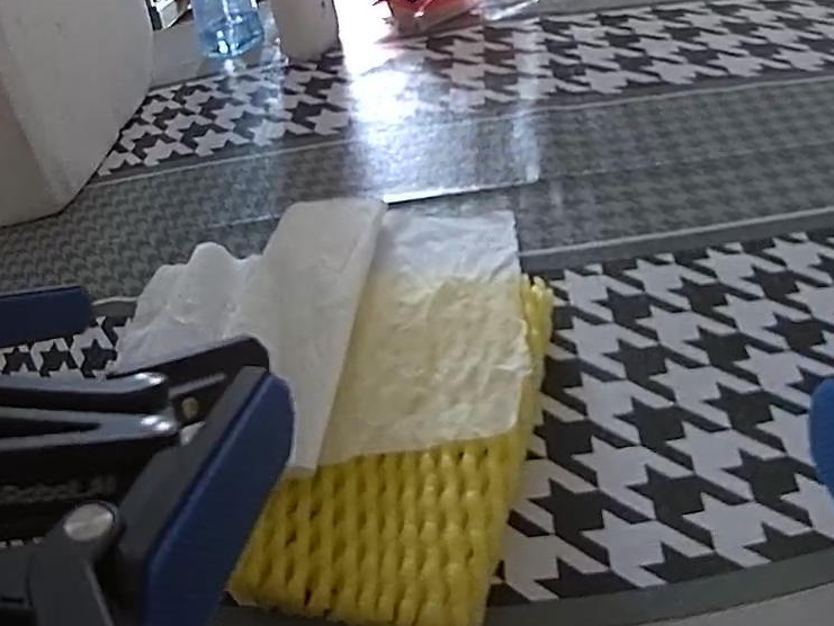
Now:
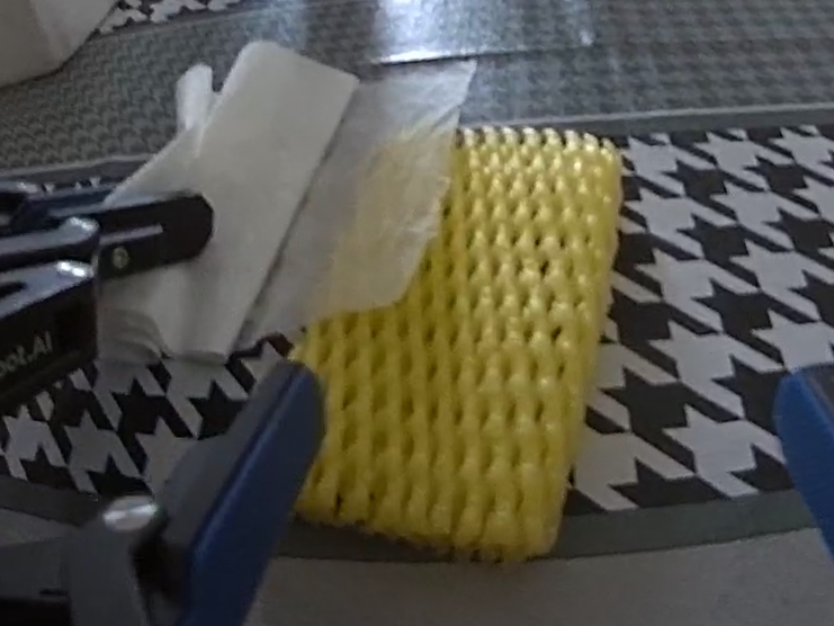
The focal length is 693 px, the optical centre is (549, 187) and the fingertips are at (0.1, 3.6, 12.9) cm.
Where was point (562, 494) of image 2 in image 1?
[485, 589]
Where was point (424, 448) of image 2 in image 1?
[374, 552]
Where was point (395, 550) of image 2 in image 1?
out of view
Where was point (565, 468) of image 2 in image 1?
[490, 567]
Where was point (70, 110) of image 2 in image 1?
[74, 251]
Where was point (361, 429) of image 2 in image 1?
[324, 537]
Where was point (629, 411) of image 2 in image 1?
[553, 517]
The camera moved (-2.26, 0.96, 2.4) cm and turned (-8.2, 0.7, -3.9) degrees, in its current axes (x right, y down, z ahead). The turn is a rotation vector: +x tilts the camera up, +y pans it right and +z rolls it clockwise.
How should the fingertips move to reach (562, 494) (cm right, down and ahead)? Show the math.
Match in image 1: (485, 589)
Lens distortion: too large to triangulate
Depth: about 11.5 cm
Right of the camera: about 0.2 cm
Down from the camera: about 5.5 cm
Offset = (right, down, depth) - fingertips = (0.2, 5.5, 11.5) - (0.1, 3.6, 12.9) = (0.1, 1.9, -1.4) cm
Between the fingers? maybe
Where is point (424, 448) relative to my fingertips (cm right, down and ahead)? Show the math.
Match in image 1: (374, 552)
Lens distortion: too large to triangulate
Depth: about 12.1 cm
Right of the camera: about -2.3 cm
Down from the camera: about 4.9 cm
Offset = (right, down, depth) - fingertips = (-2.3, 4.9, 12.1) - (0.1, 3.6, 12.9) = (-2.4, 1.3, -0.8) cm
Between the fingers? maybe
